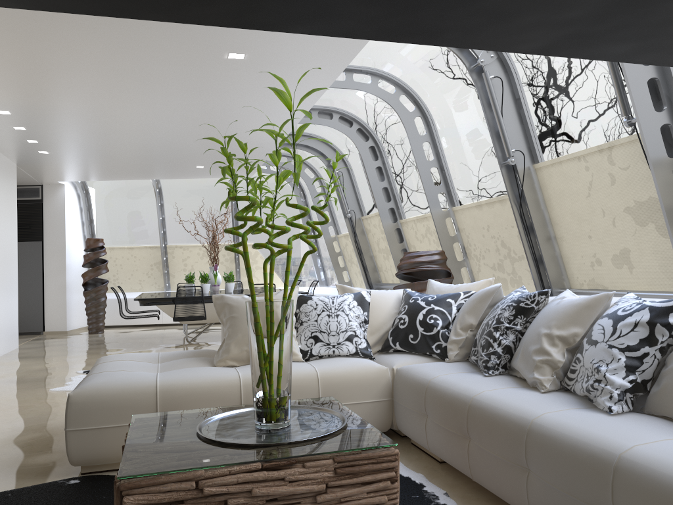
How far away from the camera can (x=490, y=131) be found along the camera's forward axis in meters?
5.03

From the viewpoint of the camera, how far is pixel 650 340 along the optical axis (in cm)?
225

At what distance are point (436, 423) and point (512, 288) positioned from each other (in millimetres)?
3258

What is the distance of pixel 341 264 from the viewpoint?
11325 millimetres

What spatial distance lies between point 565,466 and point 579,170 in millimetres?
3051

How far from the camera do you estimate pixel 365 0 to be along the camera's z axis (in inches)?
9.1

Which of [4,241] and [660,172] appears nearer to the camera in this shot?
[660,172]

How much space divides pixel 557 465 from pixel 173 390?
2046 millimetres

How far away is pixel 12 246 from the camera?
8967 mm

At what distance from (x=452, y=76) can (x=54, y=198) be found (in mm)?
8703

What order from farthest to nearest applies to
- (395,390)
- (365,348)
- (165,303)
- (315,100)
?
(165,303) > (315,100) > (365,348) > (395,390)

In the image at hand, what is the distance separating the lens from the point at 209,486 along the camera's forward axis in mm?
1914

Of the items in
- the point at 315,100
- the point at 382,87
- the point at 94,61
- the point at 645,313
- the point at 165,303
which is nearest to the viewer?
the point at 645,313

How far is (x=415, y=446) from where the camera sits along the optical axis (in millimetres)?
3463

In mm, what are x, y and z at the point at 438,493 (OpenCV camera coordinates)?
(471, 1118, 2705)

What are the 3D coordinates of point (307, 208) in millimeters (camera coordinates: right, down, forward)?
(-125, -187, 2496)

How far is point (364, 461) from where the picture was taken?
207 cm

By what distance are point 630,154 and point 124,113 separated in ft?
17.0

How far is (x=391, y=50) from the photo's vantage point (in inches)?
229

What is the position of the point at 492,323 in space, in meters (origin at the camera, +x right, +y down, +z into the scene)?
(0.85, 0.39, 3.16)

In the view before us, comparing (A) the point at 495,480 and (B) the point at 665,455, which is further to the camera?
(A) the point at 495,480

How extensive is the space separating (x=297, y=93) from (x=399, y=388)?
3611 mm

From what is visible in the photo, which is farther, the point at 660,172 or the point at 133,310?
the point at 133,310
